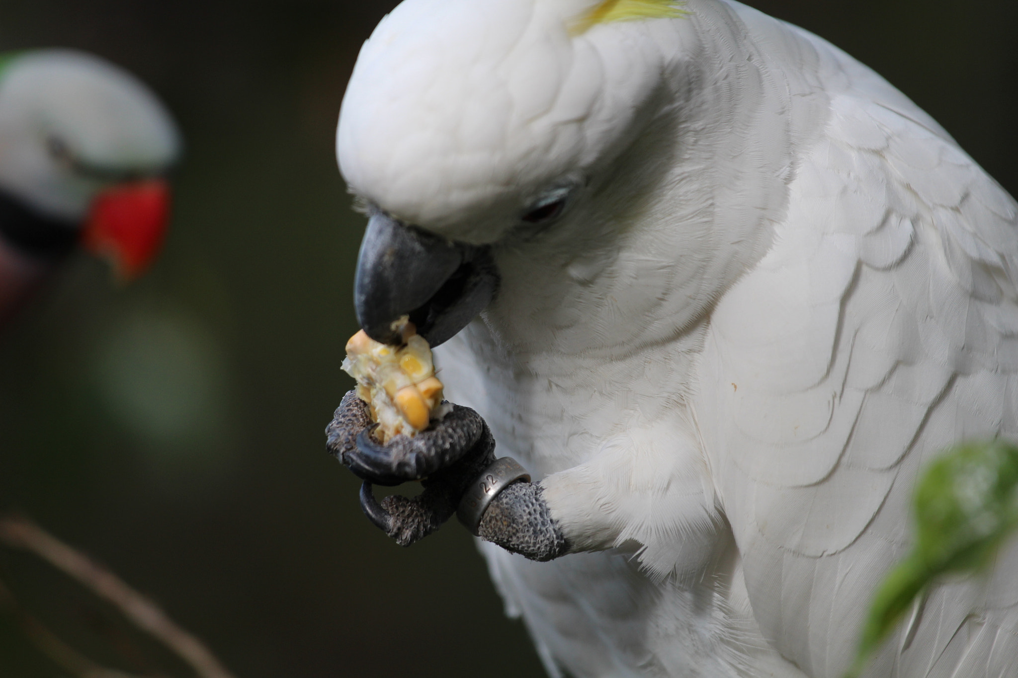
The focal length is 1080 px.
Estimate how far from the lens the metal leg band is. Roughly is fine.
234 mm
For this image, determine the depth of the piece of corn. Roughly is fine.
219 mm
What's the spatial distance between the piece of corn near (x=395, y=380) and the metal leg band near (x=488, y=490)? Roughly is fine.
34 mm
